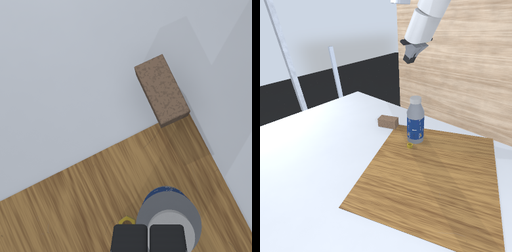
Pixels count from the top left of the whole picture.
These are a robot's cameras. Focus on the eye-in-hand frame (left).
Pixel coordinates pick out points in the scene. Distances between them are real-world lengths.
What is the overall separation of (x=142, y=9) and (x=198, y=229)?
24.6 centimetres

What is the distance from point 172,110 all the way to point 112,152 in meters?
0.079

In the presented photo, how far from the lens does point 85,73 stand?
0.362 metres

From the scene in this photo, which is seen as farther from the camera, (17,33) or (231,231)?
(17,33)

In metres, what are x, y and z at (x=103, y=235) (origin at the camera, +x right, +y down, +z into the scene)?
(-0.022, 0.111, 0.336)

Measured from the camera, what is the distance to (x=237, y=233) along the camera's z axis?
0.323 meters

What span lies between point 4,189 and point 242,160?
0.826 feet

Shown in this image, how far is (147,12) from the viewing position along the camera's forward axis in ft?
1.194

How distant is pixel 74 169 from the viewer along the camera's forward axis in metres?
0.348

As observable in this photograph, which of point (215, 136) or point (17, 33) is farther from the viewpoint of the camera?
point (17, 33)

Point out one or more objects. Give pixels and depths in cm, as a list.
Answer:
- nut [127, 218]: 32.7 cm
- box [162, 91]: 31.7 cm
- bottle [171, 216]: 20.2 cm

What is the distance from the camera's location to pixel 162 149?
1.120 feet

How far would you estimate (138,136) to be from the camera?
346 mm

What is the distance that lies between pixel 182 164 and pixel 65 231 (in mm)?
138

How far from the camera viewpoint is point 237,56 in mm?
347

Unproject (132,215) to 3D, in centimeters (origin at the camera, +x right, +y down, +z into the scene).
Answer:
(0.6, 9.2, 33.6)

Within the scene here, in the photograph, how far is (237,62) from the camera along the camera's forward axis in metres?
0.347
